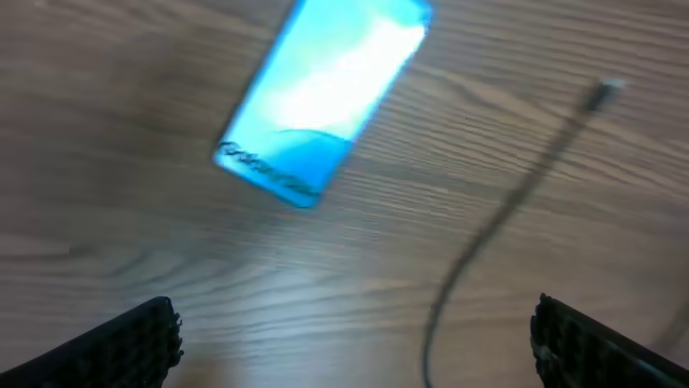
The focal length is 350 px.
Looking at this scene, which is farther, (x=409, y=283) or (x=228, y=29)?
(x=409, y=283)

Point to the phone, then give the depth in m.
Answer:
(313, 98), 0.223 m

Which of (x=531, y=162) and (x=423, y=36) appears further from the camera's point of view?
(x=531, y=162)

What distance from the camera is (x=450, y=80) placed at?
9.74 inches

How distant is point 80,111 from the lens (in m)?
0.205

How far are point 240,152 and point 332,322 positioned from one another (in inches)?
6.13

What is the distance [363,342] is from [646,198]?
0.291 meters

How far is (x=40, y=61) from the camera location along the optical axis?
0.194 meters

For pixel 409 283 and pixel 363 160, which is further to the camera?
pixel 409 283

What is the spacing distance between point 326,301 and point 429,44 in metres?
0.204

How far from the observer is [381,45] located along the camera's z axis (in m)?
0.222

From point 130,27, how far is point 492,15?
0.230 metres

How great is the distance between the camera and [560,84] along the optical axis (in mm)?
267

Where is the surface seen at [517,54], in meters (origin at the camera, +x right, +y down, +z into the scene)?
(0.125, -0.102, 0.252)

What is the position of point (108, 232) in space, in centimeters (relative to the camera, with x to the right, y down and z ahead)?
(-15.5, 2.5, 22.6)

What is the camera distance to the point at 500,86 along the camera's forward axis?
10.11 inches

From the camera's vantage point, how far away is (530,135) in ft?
0.899

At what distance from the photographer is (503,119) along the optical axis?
0.265 m
